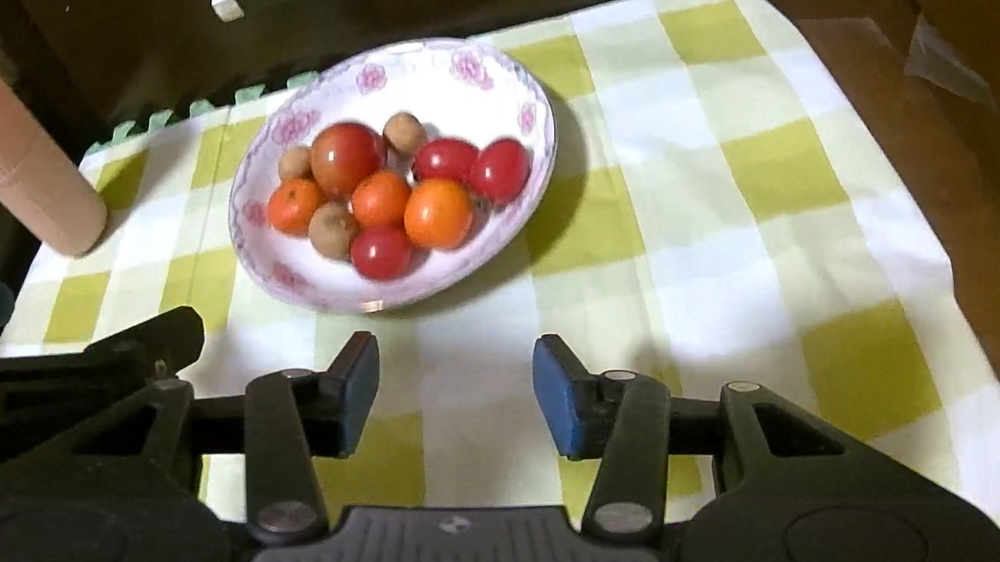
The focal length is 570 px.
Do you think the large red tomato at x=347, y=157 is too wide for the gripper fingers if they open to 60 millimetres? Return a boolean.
False

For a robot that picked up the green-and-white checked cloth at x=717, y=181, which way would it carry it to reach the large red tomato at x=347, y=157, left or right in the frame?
Left

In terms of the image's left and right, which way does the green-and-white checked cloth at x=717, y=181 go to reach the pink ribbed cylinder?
Left

